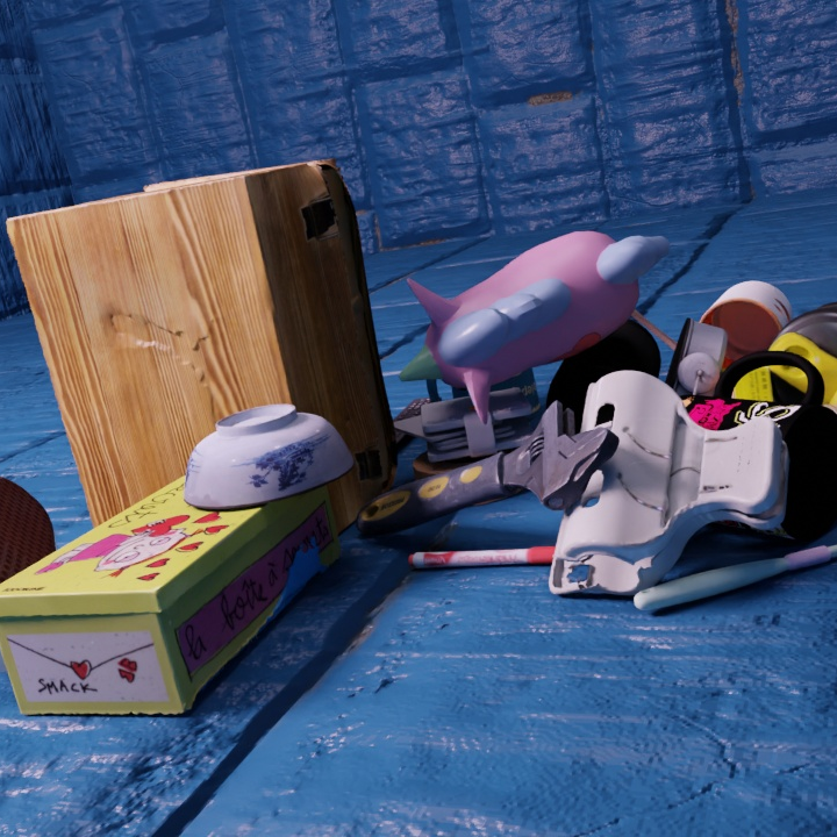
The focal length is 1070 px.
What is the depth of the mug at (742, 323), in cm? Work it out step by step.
Edge pixels: (702, 322), (777, 287)
Physical span across the line of sight ≈ 8.1 cm
Apparent span = √((777 - 702)² + (322 - 287)²) = 83 px
Distance from the camera = focal length · physical span / apparent span = 1070 · 8.1 / 83 = 104.4 cm
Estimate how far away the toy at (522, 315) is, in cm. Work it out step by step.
Edge pixels: (429, 321), (669, 249)
Physical span across the line of sight ≈ 19.6 cm
Apparent span = √((669 - 429)² + (321 - 249)²) = 251 px
Distance from the camera = focal length · physical span / apparent span = 1070 · 19.6 / 251 = 83.6 cm
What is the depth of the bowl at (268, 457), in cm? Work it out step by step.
Edge pixels: (183, 497), (350, 451)
Physical span across the line of sight ≈ 11.5 cm
Apparent span = √((350 - 183)² + (497 - 451)²) = 173 px
Distance from the camera = focal length · physical span / apparent span = 1070 · 11.5 / 173 = 71.1 cm
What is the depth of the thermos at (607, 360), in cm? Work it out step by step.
Edge pixels: (548, 406), (651, 335)
Physical span across the line of sight ≈ 10.7 cm
Apparent span = √((651 - 548)² + (406 - 335)²) = 125 px
Distance from the camera = focal length · physical span / apparent span = 1070 · 10.7 / 125 = 91.6 cm
